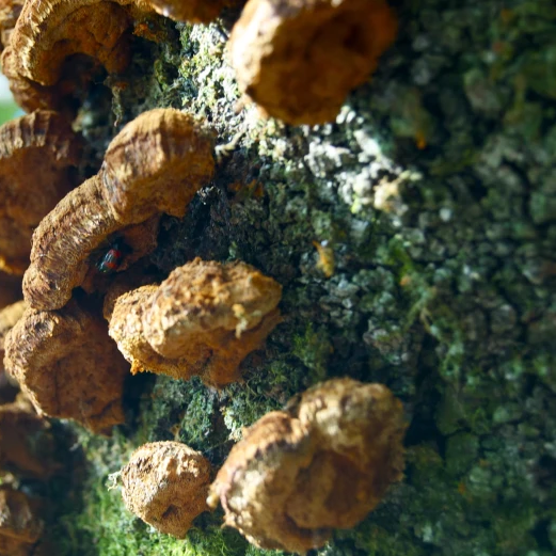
Prompt: Where along the depth axis is the spot at x=215, y=446, counting from the camera? Roughly is fine.
Response: 11 inches or so.

Prompt: Does the gap between the lens and the fungus cluster seen at x=313, y=466 exceed 4.3 inches?
Response: yes

Prompt: what's the real distance the fungus cluster seen at x=313, y=466 to the mushroom cap seen at x=120, y=205
Roughly is fine.
Response: Just about 3 inches.

Prompt: As seen in the photo, which lies farther from the camera: the mushroom cap seen at x=120, y=205 or the spot at x=82, y=345?
Response: That's the spot at x=82, y=345.

Prompt: Give me the depth of the spot at x=553, y=279. Roughly is fine.
Response: I'd say 9 inches.

Prompt: How far from the camera would you say the spot at x=297, y=441 is? Roughly is fine.
Response: It's about 9 inches away.

Prompt: How much is the distance from the spot at x=553, y=279 to the spot at x=215, y=446? Roughly is fine.
Response: The distance is about 4 inches.

